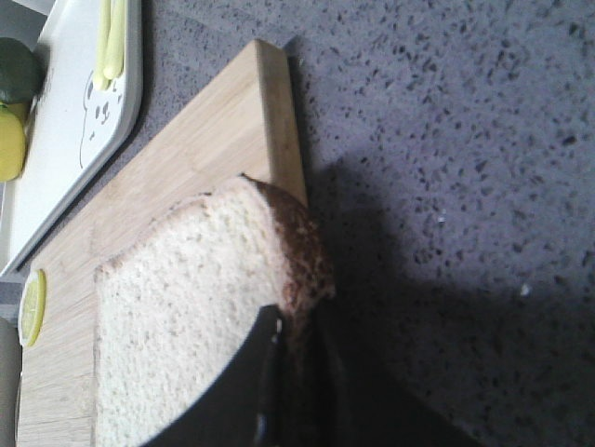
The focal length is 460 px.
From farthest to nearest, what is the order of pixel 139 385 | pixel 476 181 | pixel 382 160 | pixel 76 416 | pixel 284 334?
pixel 76 416 > pixel 139 385 > pixel 382 160 > pixel 476 181 > pixel 284 334

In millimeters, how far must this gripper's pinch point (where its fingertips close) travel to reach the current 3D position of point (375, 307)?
29

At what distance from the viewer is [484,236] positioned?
116 mm

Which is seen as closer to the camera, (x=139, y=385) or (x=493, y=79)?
(x=493, y=79)

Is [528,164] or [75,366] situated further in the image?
[75,366]

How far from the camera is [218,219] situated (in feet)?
0.483

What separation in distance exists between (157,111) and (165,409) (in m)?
0.191

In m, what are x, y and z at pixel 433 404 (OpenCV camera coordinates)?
(0.036, 0.049, 0.119)

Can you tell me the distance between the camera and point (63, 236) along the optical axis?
331 millimetres

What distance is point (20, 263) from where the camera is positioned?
47.9cm

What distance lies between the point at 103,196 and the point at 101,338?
0.355 feet

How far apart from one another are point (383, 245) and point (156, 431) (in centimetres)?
9.9

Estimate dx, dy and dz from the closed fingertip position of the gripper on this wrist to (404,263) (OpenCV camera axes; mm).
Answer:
(29, -17, 16)

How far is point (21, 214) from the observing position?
49.8 cm

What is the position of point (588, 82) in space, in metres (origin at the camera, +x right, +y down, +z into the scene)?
(0.066, -0.029, 0.104)

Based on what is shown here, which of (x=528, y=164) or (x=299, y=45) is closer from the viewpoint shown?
(x=528, y=164)

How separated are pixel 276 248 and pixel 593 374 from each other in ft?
0.238

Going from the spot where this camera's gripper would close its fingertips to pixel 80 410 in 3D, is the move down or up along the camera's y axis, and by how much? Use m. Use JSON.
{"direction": "down", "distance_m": 0.077}

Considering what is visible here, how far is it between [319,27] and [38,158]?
422 millimetres

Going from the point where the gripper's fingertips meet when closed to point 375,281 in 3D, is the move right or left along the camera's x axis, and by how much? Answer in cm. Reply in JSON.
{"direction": "right", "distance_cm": 2.1}

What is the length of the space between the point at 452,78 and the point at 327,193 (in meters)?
0.054

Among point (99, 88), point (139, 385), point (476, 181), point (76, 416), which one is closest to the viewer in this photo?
point (476, 181)

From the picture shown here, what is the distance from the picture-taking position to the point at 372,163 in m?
0.148

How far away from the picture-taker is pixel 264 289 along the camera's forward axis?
12.5 centimetres

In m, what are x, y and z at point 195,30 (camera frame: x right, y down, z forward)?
(-0.057, -0.105, 0.265)

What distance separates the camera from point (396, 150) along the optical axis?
0.464 ft

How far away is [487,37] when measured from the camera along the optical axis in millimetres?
125
